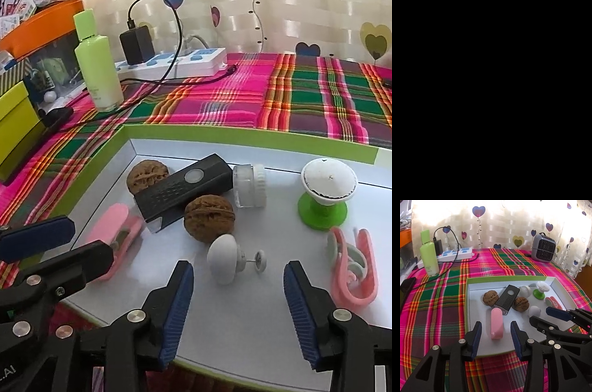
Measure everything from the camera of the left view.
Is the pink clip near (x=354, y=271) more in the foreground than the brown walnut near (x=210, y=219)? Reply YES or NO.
YES
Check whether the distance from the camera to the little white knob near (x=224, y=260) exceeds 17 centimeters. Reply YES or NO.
NO
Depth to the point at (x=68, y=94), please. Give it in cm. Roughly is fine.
approx. 49 centimeters
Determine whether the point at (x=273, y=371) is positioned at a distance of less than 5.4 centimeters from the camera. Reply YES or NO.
NO
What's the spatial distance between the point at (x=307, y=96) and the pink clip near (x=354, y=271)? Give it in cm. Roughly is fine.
approx. 22 centimeters
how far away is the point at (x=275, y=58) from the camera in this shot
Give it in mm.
approx. 361 millimeters
